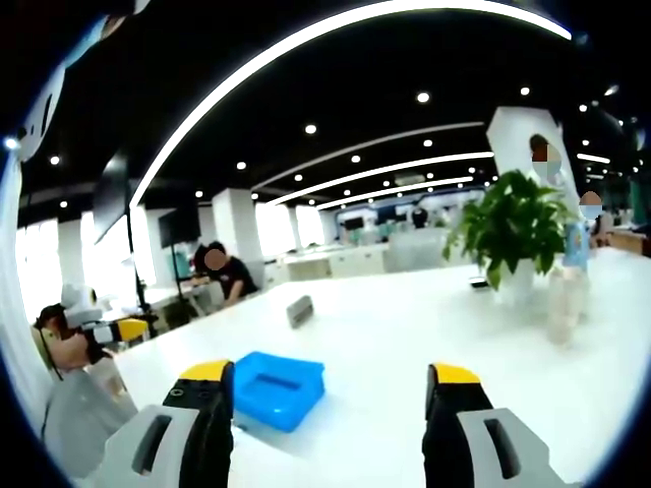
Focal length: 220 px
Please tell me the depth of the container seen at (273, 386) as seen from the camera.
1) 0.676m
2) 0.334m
2
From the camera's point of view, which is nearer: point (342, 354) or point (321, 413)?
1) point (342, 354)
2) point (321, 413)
2
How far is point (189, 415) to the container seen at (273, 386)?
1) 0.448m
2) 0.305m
2
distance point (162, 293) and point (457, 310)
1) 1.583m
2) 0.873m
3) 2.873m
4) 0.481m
3
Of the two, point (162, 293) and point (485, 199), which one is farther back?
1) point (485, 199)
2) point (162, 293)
2
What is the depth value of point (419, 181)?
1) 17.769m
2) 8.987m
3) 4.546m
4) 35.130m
3
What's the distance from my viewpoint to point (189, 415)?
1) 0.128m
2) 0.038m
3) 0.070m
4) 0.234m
3
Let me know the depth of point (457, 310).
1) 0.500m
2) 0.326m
1
